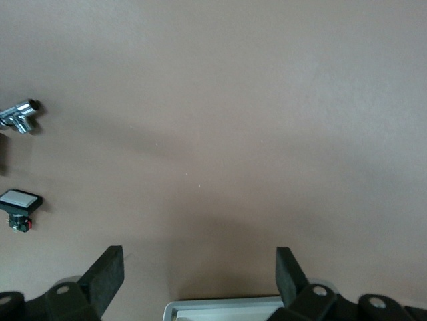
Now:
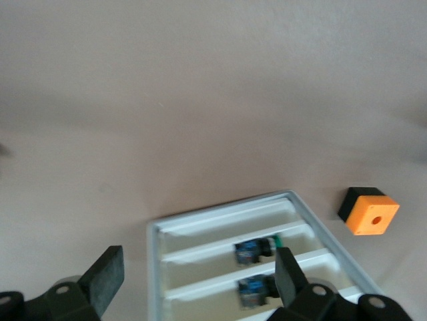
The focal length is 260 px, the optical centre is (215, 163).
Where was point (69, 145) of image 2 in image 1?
[105, 211]
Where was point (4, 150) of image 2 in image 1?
[46, 205]
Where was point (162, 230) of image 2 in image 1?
[179, 315]
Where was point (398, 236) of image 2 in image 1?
out of view
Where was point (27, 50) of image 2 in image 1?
[88, 124]
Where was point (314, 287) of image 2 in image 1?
on the gripper
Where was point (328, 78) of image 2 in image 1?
[384, 180]
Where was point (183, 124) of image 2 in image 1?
[218, 206]
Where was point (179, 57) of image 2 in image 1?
[224, 143]
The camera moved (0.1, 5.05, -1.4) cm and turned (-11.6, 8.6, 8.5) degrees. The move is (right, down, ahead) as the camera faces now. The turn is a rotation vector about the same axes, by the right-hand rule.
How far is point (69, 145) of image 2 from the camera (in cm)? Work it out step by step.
Same point in image 1: (105, 211)
Lens distortion: small
Without the rotation = (105, 211) rotated by (11.6, -8.6, -8.5) degrees = (64, 179)
Shift in y = 179 - 145 = 34 px
Pixels from centre = 179 - 163 = 16 px
Depth = (focal length · move down - pixels from centre · move ahead) / shift = (260 · 5.05 - 16 · (-1.4)) / 34 = (1313 - (-22.4)) / 34 = 1335.4 / 34 = 39.3 cm
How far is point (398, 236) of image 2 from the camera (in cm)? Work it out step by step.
Same point in image 1: out of view, so can't triangulate
Depth ≈ 66.4 cm
